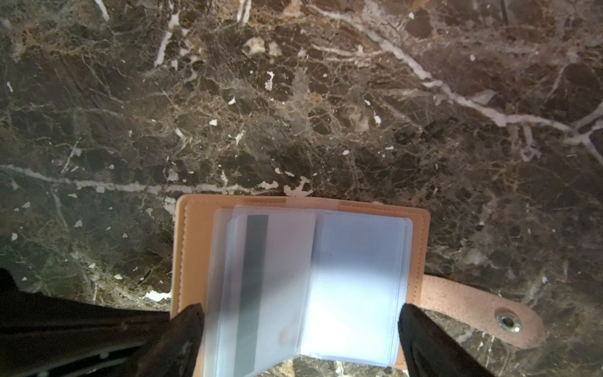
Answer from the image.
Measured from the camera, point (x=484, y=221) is 13.8 centimeters away.
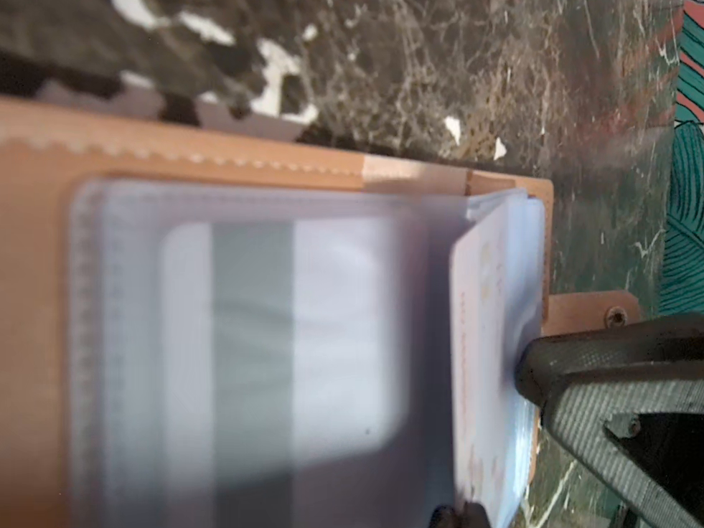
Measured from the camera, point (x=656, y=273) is 45.0 centimeters away.
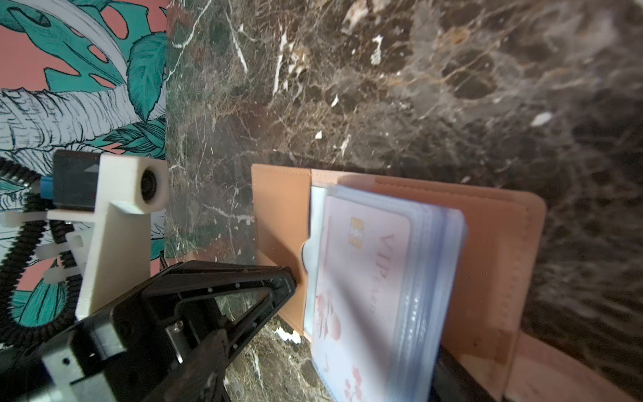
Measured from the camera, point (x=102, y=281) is 12.5 centimeters away.
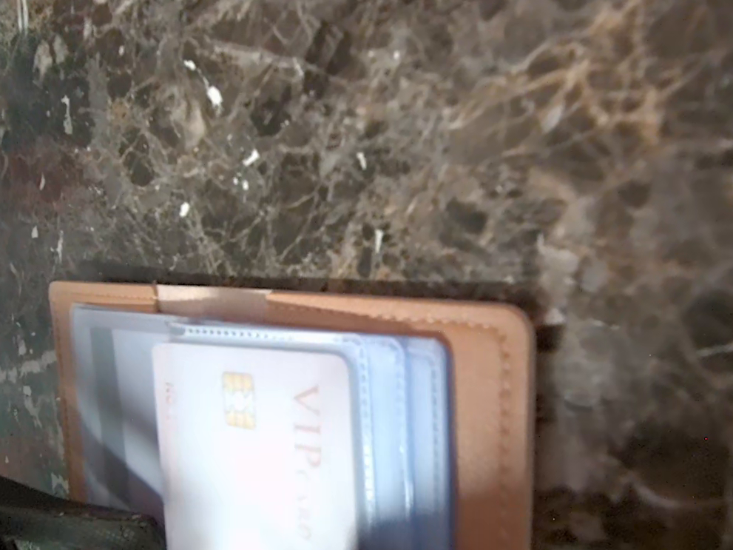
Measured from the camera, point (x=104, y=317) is 14.3 centimeters away.
